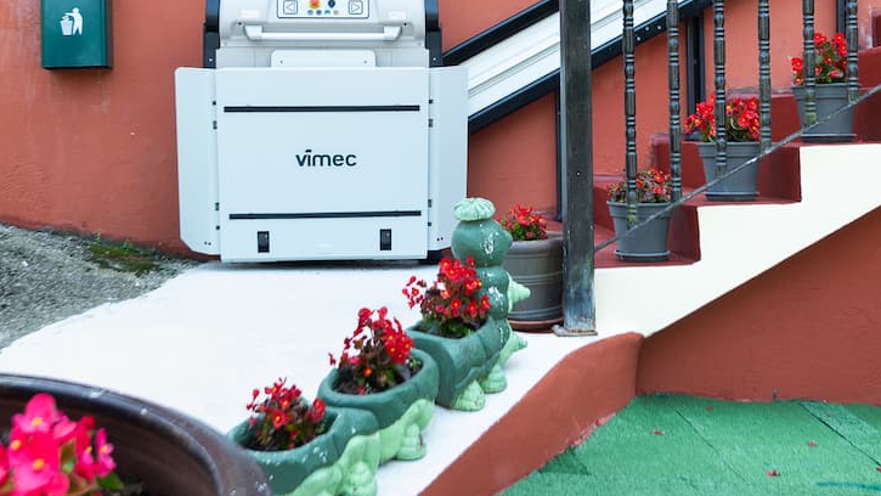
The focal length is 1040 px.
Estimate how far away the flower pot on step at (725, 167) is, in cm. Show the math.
Edges: (697, 152), (761, 152)
True size ≈ 17.6 cm
Size in pixels = 761 − 697 = 64 px
Depth = focal length × true size ÷ size in pixels = 1040 × 17.6 ÷ 64 = 286.0 cm
